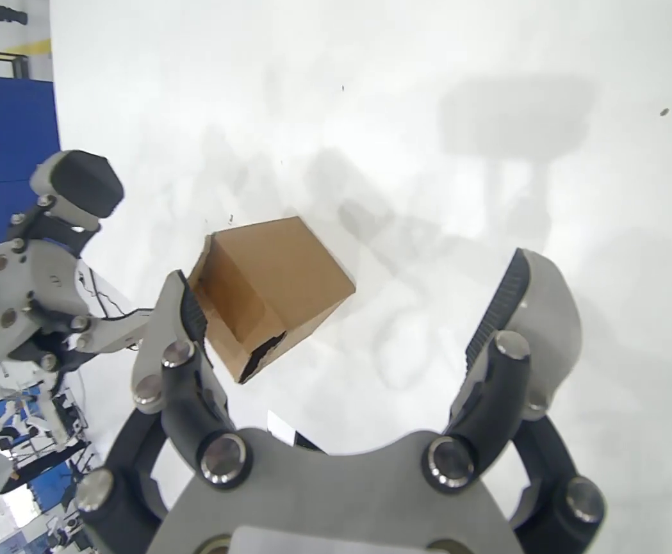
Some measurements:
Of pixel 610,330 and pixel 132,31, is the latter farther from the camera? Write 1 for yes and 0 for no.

1

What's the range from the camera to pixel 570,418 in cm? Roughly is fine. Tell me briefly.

The range from the camera to pixel 570,418 is 18 cm.

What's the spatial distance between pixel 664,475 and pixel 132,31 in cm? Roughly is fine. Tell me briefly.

Between pixel 664,475 and pixel 132,31, the distance is 58 cm.

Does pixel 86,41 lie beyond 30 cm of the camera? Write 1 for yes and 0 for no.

1

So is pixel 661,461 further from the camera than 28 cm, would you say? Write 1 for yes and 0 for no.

0

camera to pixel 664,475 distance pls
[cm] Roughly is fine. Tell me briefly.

The depth of pixel 664,475 is 16 cm.

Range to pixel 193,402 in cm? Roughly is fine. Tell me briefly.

The z-distance from the camera to pixel 193,402 is 7 cm.

